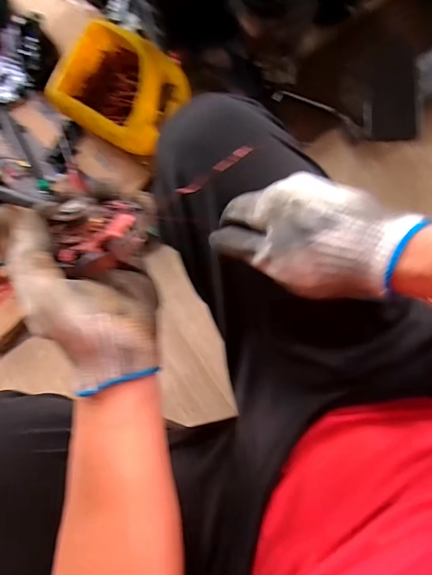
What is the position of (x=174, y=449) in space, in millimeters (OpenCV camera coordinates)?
(-43, 171, 426)

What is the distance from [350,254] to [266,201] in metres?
0.066

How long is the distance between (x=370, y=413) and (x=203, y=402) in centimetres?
45.8

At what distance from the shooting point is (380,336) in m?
0.379

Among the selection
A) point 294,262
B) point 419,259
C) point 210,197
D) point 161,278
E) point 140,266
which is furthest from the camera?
point 161,278

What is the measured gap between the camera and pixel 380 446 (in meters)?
0.340

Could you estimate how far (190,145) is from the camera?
1.308 ft

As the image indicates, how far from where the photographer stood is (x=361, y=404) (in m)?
0.371

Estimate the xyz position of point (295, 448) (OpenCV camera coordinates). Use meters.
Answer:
(0.073, 0.149, 0.373)

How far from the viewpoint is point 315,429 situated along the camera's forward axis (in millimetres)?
375

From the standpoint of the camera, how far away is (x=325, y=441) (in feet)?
1.190

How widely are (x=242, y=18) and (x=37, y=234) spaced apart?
0.593 m

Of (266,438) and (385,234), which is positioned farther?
(266,438)

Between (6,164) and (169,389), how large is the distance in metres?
0.563

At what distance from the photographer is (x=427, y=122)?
2.449ft

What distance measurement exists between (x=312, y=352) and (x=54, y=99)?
65.2cm

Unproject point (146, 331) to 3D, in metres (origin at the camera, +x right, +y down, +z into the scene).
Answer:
(-0.051, 0.032, 0.301)

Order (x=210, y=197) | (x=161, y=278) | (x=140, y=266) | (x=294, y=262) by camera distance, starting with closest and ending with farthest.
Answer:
(x=294, y=262) → (x=140, y=266) → (x=210, y=197) → (x=161, y=278)

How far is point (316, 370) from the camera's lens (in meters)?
0.398

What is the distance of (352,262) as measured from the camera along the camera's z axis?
0.249 meters

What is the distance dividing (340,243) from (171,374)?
1.885ft

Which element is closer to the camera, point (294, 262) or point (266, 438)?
point (294, 262)
